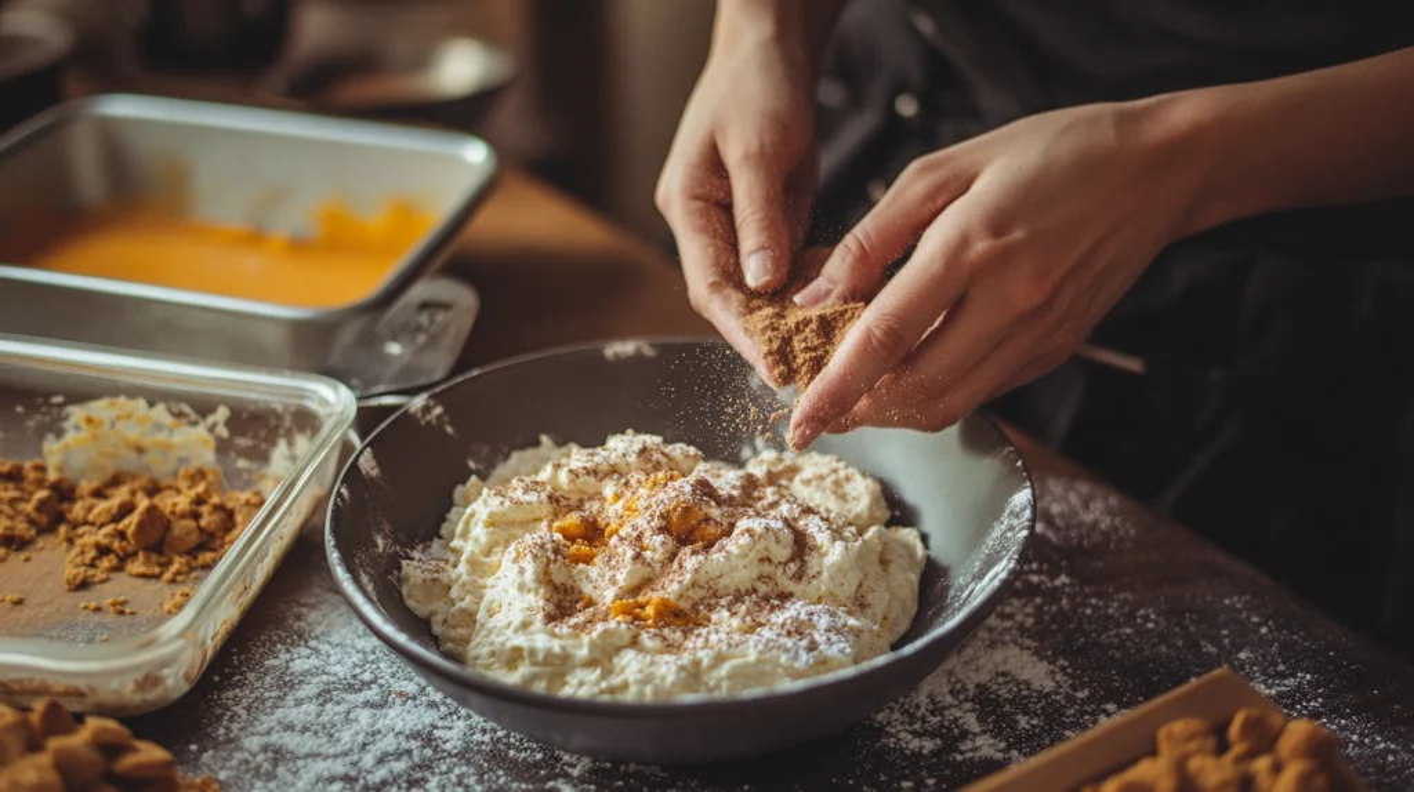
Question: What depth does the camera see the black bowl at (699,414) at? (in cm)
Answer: 70.9 cm

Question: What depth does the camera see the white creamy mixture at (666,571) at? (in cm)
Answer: 61.9 cm

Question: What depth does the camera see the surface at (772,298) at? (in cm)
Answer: 66.3 cm

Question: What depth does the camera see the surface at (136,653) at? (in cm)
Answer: 58.4 cm

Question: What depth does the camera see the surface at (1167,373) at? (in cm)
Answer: 82.6 cm

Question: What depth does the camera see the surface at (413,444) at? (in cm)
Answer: 68.2 cm

